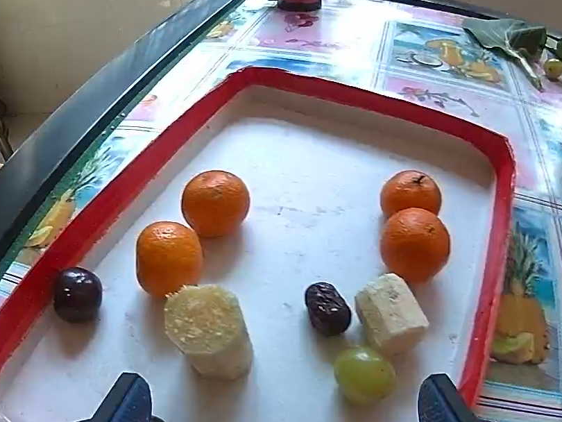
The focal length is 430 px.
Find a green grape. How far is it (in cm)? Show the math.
Pixel: (364, 373)
Edges: (338, 385), (389, 363)
Size in pixels = √((389 - 338)² + (385 - 363)²) = 56 px
True size ≈ 2.1 cm
Distance = focal length × true size / size in pixels = 430 × 2.1 / 56 = 16.1 cm
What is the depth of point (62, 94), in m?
1.493
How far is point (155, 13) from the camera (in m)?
1.181
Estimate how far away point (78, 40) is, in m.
1.282
